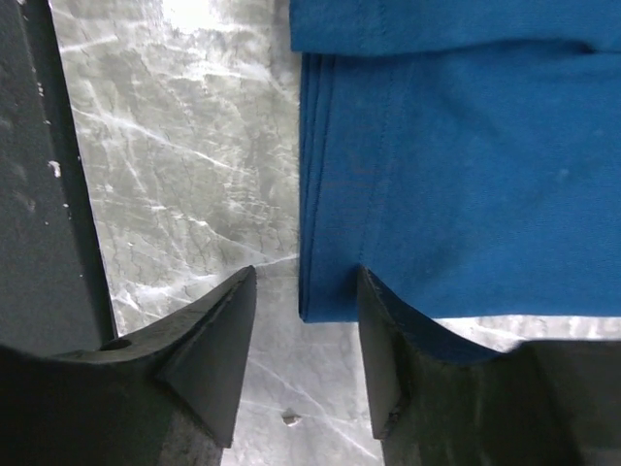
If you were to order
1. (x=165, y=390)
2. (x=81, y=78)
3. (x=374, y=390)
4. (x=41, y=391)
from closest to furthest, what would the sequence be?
1. (x=41, y=391)
2. (x=165, y=390)
3. (x=374, y=390)
4. (x=81, y=78)

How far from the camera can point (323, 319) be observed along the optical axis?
16.5 cm

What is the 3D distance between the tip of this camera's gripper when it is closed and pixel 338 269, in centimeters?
1.5

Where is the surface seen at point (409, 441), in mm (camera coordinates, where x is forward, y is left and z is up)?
(70, -17, -39)

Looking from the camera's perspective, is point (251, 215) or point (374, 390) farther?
point (251, 215)

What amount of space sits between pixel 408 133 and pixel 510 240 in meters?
0.064

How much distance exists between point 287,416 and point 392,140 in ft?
0.455

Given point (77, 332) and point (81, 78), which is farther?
point (77, 332)

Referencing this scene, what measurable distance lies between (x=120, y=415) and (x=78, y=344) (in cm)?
12.7

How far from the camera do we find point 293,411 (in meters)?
0.185

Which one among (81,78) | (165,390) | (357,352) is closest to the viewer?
(165,390)

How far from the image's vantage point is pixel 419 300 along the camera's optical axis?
16.3 centimetres

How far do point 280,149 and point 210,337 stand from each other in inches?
2.93

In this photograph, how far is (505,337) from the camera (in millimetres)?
180

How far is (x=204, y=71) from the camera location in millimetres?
127

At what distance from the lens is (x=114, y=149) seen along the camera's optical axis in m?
0.134

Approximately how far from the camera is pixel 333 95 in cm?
13.0

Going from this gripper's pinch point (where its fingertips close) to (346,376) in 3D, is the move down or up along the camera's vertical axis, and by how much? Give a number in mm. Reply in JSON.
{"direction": "down", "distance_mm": 50}

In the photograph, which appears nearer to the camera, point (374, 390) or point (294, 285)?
point (374, 390)

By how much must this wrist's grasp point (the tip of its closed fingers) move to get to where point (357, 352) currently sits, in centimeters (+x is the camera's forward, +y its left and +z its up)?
(2.6, -2.3, -3.8)

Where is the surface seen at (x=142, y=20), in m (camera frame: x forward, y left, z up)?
(0.120, 0.056, 0.067)

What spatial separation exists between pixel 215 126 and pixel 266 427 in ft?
0.474

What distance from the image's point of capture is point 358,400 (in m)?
0.186

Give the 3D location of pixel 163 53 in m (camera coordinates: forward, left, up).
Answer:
(0.124, 0.051, 0.058)

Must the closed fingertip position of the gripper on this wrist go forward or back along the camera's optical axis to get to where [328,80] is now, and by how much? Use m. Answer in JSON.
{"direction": "back", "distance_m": 0.021}

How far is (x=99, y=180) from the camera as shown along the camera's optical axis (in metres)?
0.137

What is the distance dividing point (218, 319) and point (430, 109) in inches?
3.88
